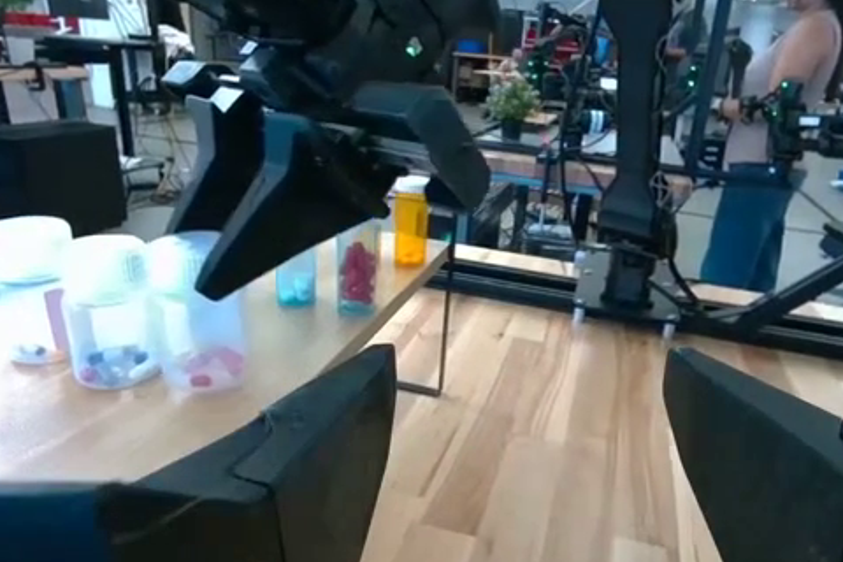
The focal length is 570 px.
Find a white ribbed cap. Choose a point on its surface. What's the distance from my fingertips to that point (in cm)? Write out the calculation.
Where the fingertips would meet: pixel (542, 374), depth ~ 11.0 cm
White ribbed cap: pixel (106, 273), depth ~ 23.5 cm
Ahead = object depth - fingertip depth = 23.5 - 11.0 = 12.5 cm
Right of the fingertips ~ -17.0 cm
Down from the fingertips ~ -2.0 cm
Total distance = sqrt(ahead**2 + right**2 + down**2) = sqrt(12.5**2 + (-17.0)**2 + (-2.0)**2) = 21.2 cm
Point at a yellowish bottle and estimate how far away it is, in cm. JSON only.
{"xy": [410, 202], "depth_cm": 40.0}
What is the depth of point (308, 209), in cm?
24.9
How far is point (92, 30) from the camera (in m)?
3.562
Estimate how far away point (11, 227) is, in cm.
24.5
